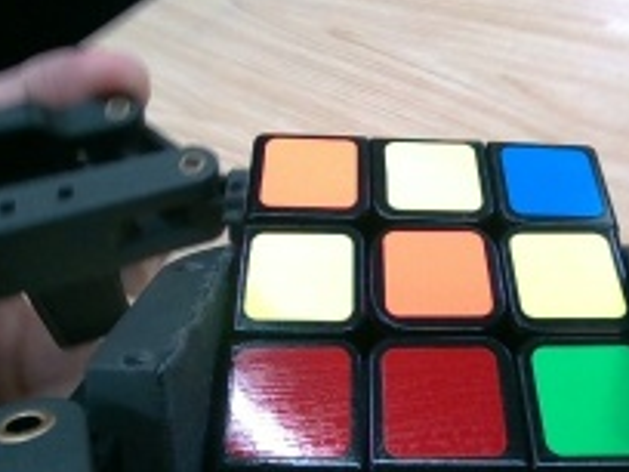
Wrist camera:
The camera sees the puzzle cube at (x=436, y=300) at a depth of 9 centimetres.
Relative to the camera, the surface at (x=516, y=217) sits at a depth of 9 centimetres.
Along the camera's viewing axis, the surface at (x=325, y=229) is 9 centimetres out.
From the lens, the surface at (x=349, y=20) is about 40 centimetres away.
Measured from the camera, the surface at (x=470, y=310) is 9 centimetres away.
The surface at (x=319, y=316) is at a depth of 9 centimetres.
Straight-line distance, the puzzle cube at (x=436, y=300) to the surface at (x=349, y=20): 34 centimetres.
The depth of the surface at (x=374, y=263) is 9 centimetres.
